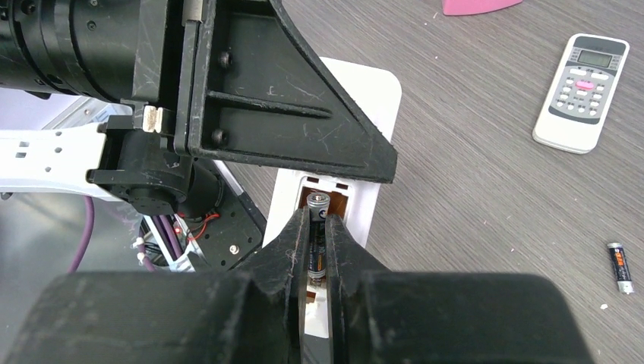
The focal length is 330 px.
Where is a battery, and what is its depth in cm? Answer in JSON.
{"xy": [616, 248], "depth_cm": 28.5}
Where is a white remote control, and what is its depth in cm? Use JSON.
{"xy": [571, 119], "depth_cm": 32.4}
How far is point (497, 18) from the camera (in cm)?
40.1
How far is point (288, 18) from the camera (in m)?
0.125
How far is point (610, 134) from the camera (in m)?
0.325
